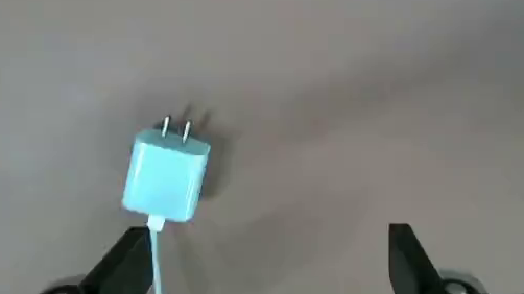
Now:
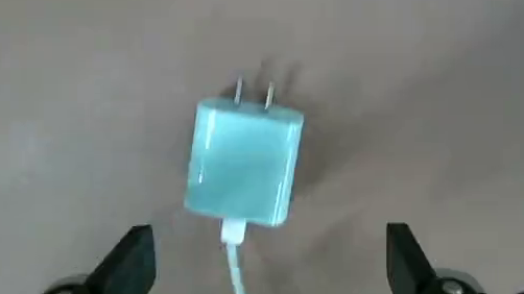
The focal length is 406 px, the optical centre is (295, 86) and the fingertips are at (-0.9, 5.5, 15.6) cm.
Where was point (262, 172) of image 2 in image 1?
[176, 187]
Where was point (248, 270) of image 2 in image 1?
[165, 249]
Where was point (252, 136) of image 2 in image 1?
[170, 163]
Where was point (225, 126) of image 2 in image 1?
[152, 156]
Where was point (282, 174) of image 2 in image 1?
[190, 189]
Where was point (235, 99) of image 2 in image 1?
[162, 133]
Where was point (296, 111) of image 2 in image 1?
[206, 142]
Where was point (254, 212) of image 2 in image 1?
[170, 212]
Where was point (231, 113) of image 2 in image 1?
[157, 146]
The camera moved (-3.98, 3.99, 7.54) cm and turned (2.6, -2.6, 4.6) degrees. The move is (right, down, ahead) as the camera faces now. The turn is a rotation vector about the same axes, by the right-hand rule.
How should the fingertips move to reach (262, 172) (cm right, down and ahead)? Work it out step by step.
Same point in image 1: (176, 187)
Lens distortion: small
Without the rotation = (176, 187) rotated by (-2.6, 2.6, -4.6) degrees = (204, 214)
Parallax in x = 204 − 262 = -58 px
Pixels from centre = 204 − 295 = -91 px
Depth = (focal length × move right − pixels from centre × move ahead) ÷ parallax = (406 × (-3.98) − (-91) × 7.54) ÷ (-58) = (-1615.88 − (-686.14)) ÷ (-58) = -929.74 ÷ (-58) = 16.0 cm
Right of the camera = (x − centre x) × depth ÷ focal length = (262 − 295) × 16.0 ÷ 406 = -1.3 cm
Down from the camera = (y − centre y) × depth ÷ focal length = (172 − 86) × 16.0 ÷ 406 = 3.4 cm
From the fingertips = (right, down, depth) − fingertips = (-1.3, 3.4, 16.0) − (-0.9, 5.5, 15.6) = (-0.4, -2.1, 0.4) cm
Between the fingers? no
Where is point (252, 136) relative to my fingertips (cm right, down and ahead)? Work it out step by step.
Same point in image 1: (170, 163)
Lens distortion: small
Without the rotation = (170, 163) rotated by (-2.6, 2.6, -4.6) degrees = (196, 190)
Parallax in x = 196 − 252 = -56 px
Pixels from centre = 196 − 295 = -99 px
Depth = (focal length × move right − pixels from centre × move ahead) ÷ parallax = (406 × (-3.98) − (-99) × 7.54) ÷ (-56) = (-1615.88 − (-746.46)) ÷ (-56) = -869.42 ÷ (-56) = 15.5 cm
Right of the camera = (x − centre x) × depth ÷ focal length = (252 − 295) × 15.5 ÷ 406 = -1.6 cm
Down from the camera = (y − centre y) × depth ÷ focal length = (136 − 86) × 15.5 ÷ 406 = 1.9 cm
From the fingertips = (right, down, depth) − fingertips = (-1.6, 1.9, 15.5) − (-0.9, 5.5, 15.6) = (-0.7, -3.6, -0.1) cm
Between the fingers? no
